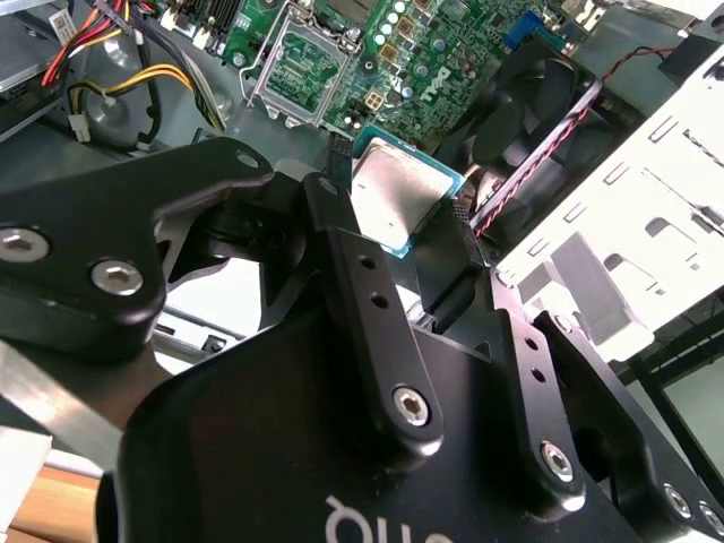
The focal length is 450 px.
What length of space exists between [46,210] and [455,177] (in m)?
0.116

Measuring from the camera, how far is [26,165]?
0.328 m

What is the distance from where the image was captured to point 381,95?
12.38 inches

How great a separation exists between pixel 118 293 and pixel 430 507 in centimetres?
5.5

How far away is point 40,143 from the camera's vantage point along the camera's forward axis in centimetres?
32.3

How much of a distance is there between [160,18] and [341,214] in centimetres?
25.7

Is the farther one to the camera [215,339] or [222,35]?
[222,35]

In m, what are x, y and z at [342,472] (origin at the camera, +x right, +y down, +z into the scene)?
(-0.002, 0.028, 0.062)

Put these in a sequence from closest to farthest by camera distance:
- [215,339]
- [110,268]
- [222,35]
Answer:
[110,268], [215,339], [222,35]

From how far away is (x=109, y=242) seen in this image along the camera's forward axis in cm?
7.0

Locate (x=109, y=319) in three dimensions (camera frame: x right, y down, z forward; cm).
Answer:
(-3.4, 0.7, 6.1)

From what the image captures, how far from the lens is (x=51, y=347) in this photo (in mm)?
63

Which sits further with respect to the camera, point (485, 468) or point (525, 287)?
point (525, 287)

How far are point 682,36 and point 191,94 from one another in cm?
29.4

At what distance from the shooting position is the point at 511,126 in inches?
8.75

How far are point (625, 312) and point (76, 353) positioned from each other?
1.036 ft

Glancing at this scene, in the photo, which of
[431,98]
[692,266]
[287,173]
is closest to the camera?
[287,173]

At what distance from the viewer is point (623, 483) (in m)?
0.095

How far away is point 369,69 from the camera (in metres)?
0.305

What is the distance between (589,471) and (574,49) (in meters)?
0.250

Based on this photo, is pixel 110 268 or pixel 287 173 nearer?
pixel 110 268

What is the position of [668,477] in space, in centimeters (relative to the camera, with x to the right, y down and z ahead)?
(6.5, 4.4, 9.3)

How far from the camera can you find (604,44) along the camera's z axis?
0.238 metres
